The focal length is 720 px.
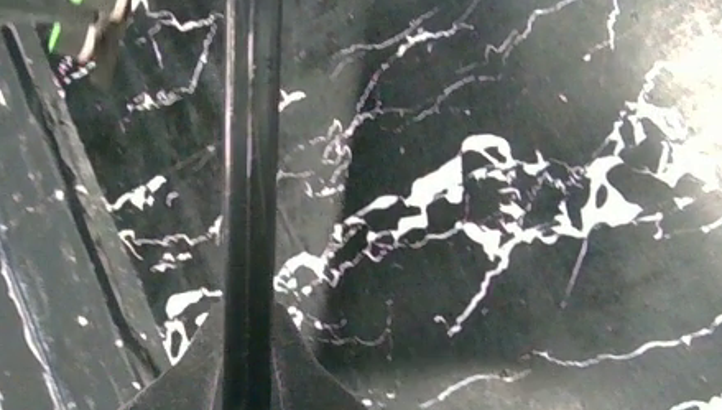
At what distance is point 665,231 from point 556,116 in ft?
0.203

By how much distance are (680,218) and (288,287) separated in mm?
177

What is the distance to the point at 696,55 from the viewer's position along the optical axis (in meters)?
0.290

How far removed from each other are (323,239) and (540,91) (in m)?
0.120

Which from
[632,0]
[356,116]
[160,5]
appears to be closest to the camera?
[632,0]

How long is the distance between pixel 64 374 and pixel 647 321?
0.331 m

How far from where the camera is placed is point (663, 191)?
29.9 cm

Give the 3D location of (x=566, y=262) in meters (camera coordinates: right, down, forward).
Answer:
(0.085, 0.024, 0.314)

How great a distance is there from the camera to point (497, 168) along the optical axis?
0.320 metres

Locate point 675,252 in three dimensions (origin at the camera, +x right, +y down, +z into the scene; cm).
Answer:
(12.2, 1.9, 30.0)

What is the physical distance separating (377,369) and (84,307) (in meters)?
0.189

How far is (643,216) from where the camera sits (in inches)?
11.90

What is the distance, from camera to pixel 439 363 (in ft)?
1.110

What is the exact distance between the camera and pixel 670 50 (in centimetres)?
29.3

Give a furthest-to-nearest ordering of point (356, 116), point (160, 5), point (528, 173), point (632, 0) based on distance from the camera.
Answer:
point (160, 5) → point (356, 116) → point (528, 173) → point (632, 0)

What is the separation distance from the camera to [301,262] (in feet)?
1.176

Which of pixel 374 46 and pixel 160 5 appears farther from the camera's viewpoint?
pixel 160 5

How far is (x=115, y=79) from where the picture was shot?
1.272 feet

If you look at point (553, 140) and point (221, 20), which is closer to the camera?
point (553, 140)

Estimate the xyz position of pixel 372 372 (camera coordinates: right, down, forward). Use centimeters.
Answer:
(0.5, 8.2, 35.1)

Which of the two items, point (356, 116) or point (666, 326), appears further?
point (356, 116)

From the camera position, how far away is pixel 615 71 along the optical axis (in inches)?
11.81
